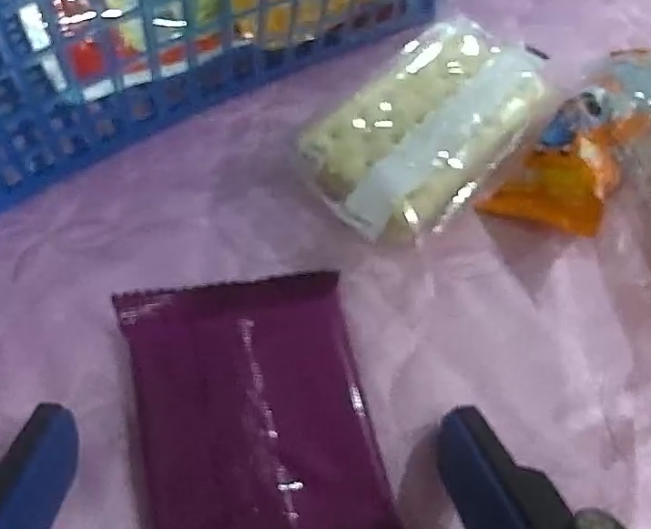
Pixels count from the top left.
> Camera distance of the surface at (336, 160)? Answer in a sentence.
The camera is 139 millimetres from the surface at (336, 160).
> Camera distance of the surface at (499, 27)? Answer in a sentence.
The camera is 198 millimetres from the surface at (499, 27).
> Camera distance of the surface at (262, 60)? Answer in a sentence.
The camera is 162 millimetres from the surface at (262, 60).
> Camera distance of the surface at (514, 241)? Answer in a sentence.
The camera is 144 millimetres from the surface at (514, 241).
> Camera distance of the surface at (396, 193)? Answer in a sentence.
The camera is 133 millimetres from the surface at (396, 193).
> Camera distance of the surface at (79, 144)? Answer in a sentence.
The camera is 144 millimetres from the surface at (79, 144).
> How far does the camera sit from the surface at (94, 166)? Tell me briefly.
Close to 153 millimetres.
